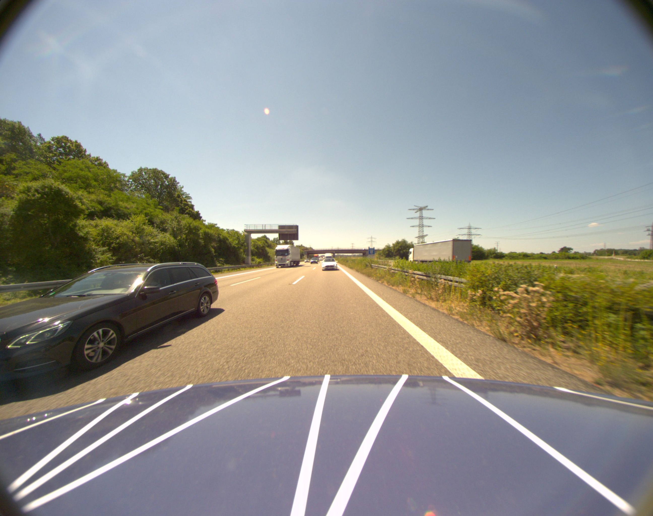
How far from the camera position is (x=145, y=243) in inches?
924

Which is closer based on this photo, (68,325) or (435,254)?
(68,325)

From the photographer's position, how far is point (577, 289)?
13.5 ft

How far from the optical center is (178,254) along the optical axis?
26684 millimetres

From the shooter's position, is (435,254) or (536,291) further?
(435,254)

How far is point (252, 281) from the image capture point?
1684 cm

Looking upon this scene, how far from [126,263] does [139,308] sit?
20.7 meters

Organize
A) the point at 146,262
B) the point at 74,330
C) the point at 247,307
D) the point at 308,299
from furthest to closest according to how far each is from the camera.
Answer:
the point at 146,262
the point at 308,299
the point at 247,307
the point at 74,330

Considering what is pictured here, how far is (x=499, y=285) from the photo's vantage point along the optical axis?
18.5ft

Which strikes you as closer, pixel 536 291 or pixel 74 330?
pixel 74 330

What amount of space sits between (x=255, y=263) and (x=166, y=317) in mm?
45280

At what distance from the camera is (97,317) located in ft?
11.6

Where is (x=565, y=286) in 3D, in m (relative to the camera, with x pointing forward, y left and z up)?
(4.41, -4.57, -0.49)

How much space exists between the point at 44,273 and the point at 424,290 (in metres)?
20.9

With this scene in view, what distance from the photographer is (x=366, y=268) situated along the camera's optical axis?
25.5m

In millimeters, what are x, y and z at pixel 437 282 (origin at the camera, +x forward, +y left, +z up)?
(7752, -3699, -730)

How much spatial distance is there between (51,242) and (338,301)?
1914cm

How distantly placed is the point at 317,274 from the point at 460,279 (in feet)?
50.3

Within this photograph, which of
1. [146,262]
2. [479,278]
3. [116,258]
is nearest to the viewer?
[479,278]

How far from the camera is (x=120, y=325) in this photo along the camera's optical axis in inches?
149

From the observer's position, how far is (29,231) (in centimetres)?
1344

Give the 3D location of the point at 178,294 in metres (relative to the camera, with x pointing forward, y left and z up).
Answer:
(5.21, 3.38, -0.77)

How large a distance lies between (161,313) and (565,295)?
7494 millimetres
